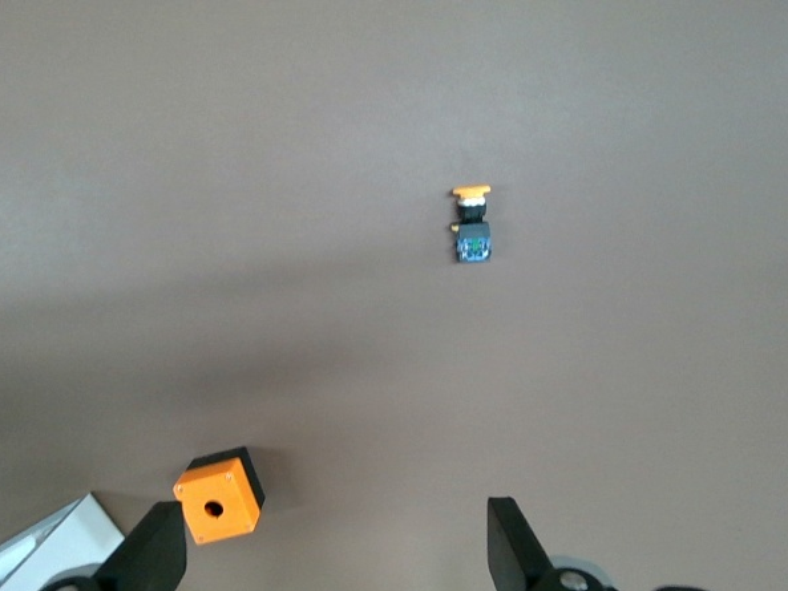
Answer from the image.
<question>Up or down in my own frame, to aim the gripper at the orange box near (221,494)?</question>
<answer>For pointing at the orange box near (221,494), the required vertical shift in the gripper's own frame is down.</answer>
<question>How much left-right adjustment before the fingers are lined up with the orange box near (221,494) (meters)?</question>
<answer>Compared with the fingertips, the orange box near (221,494) sits off to the side by 0.150 meters left.</answer>
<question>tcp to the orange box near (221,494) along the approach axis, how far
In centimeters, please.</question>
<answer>The forward distance from the fingertips along the tool axis to the orange box near (221,494) is 38.5 centimeters.</answer>
